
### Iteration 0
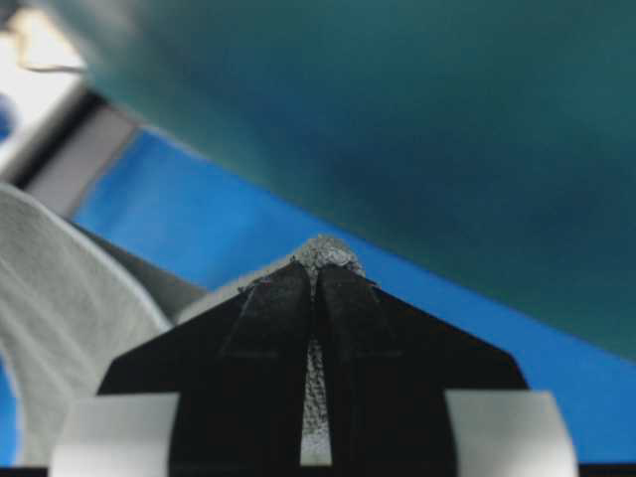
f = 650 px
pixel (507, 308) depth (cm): 46.2
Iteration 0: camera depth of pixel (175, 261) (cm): 62.3

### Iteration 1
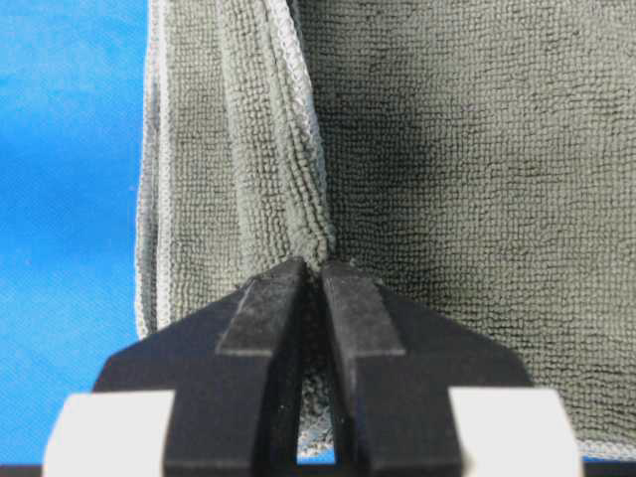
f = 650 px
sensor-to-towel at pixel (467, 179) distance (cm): 17.9
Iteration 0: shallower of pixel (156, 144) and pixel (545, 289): pixel (545, 289)
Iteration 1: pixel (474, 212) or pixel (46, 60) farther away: pixel (46, 60)
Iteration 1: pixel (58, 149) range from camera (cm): 22.3
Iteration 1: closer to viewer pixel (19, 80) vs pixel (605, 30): pixel (605, 30)
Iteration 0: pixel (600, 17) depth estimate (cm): 22.1
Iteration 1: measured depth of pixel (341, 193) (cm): 18.0
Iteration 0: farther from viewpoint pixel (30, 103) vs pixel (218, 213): pixel (30, 103)
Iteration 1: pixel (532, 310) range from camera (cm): 17.4
